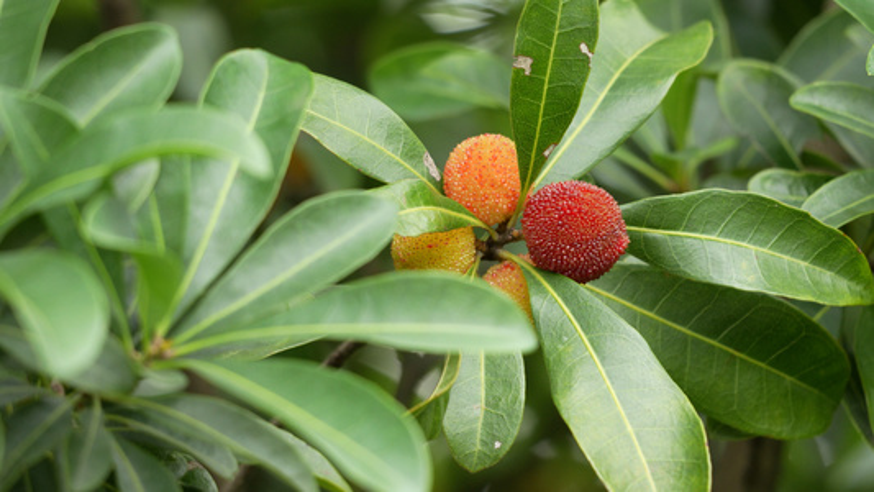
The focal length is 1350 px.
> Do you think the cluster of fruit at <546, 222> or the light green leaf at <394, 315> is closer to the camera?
The light green leaf
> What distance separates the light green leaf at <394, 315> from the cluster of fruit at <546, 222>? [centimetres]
6.5cm
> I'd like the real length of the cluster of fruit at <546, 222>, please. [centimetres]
4.6cm
